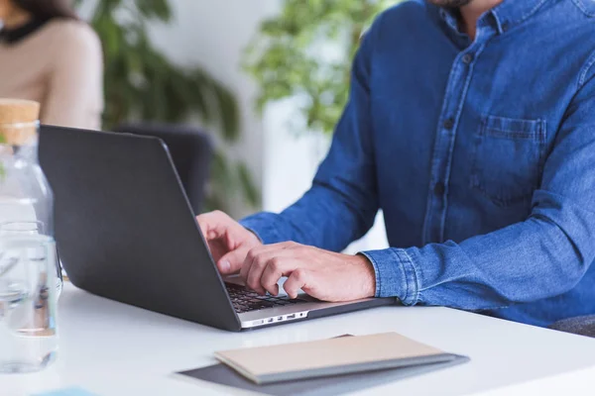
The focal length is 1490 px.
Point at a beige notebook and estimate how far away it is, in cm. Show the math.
Position in the image: (330, 356)
Edges: (223, 362), (457, 356)
Size in pixels = √((457 − 223)² + (362 − 356)²) = 234 px
Real size ≈ 21.7 cm
Distance = focal length × real size ÷ size in pixels = 1490 × 21.7 ÷ 234 = 138.2 cm
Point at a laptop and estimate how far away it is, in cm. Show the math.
Position in the image: (150, 236)
Edges: (40, 152), (275, 325)
Size in pixels = √((275 − 40)² + (325 − 152)²) = 292 px
Real size ≈ 30.5 cm
Distance = focal length × real size ÷ size in pixels = 1490 × 30.5 ÷ 292 = 155.6 cm
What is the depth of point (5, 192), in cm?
146.9
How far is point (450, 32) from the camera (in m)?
2.029
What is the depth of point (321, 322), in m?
1.555
